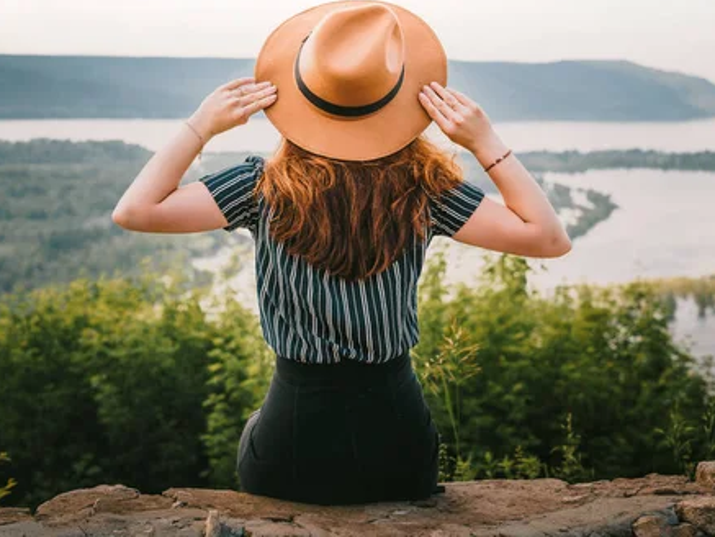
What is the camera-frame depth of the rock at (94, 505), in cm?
247.9
